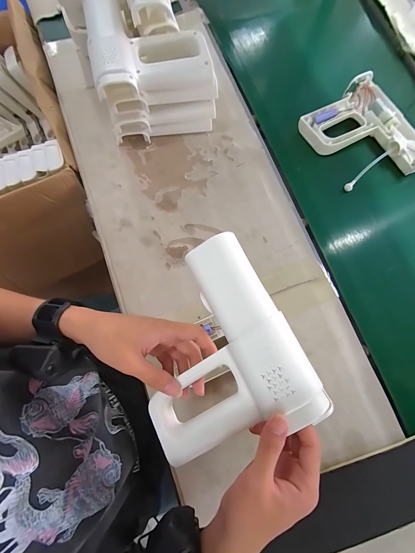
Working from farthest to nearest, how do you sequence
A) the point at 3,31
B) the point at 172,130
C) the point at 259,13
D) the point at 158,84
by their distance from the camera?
the point at 259,13 → the point at 3,31 → the point at 172,130 → the point at 158,84

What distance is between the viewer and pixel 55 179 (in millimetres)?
466

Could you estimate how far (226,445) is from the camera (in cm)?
36.2

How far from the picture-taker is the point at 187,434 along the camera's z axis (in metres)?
0.270

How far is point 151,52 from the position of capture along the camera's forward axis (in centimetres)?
44.7

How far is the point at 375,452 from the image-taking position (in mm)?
348

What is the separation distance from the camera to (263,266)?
0.442 m

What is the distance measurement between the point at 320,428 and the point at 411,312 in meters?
0.880

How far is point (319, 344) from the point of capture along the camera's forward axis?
396 mm

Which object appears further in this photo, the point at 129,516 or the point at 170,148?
the point at 170,148

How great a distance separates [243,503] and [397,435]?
0.293 meters

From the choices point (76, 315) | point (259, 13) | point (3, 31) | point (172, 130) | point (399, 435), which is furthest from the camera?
point (259, 13)

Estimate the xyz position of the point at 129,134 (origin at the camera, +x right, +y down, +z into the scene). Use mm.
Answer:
(-139, -252, 489)

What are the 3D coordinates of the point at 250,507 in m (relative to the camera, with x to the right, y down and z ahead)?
(0.037, 0.201, 0.208)

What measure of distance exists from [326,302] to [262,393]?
0.787 ft

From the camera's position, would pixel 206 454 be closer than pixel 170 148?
Yes

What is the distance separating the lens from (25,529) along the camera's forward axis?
199mm

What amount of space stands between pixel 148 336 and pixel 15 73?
2.449 feet

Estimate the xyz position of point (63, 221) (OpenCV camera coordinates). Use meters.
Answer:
(-0.285, -0.106, 0.532)

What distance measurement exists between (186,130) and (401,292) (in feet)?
3.427

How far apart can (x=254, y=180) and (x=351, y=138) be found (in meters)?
0.215

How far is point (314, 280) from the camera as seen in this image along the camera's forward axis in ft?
1.409

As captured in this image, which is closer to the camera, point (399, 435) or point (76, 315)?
point (76, 315)
